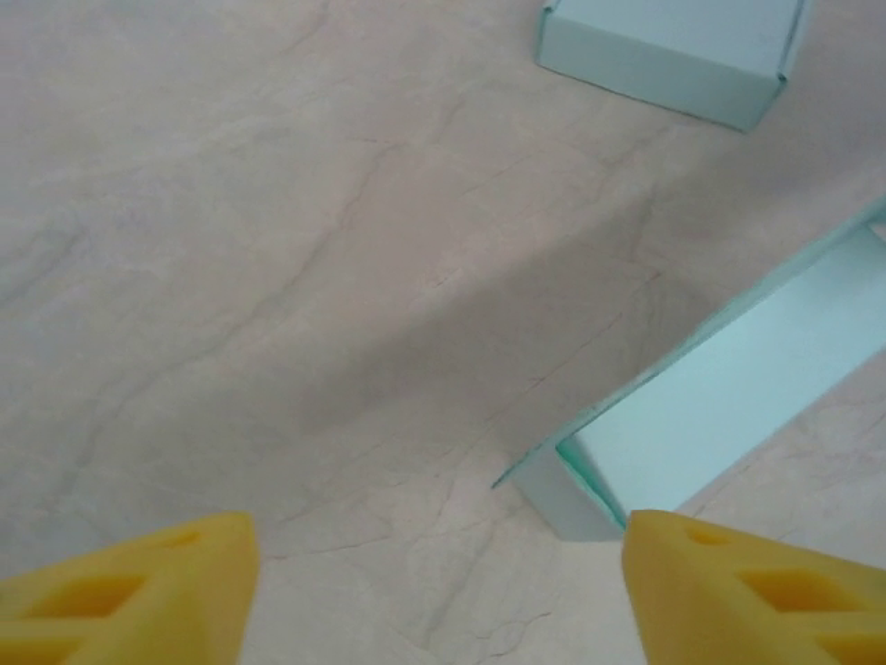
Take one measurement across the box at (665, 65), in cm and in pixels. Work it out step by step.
Real span ≈ 15.3 cm
Opposite edges: (540, 65), (792, 65)
Apparent span = 792 - 540 = 252 px
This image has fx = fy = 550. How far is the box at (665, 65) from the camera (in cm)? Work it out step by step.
Depth = focal length * real span / apparent span = 550 * 15.3 / 252 = 33.4 cm
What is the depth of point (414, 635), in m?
0.250
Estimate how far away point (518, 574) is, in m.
0.259
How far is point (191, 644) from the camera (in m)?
0.071
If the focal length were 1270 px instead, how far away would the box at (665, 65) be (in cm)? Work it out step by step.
Depth = focal length * real span / apparent span = 1270 * 15.3 / 252 = 77.1 cm
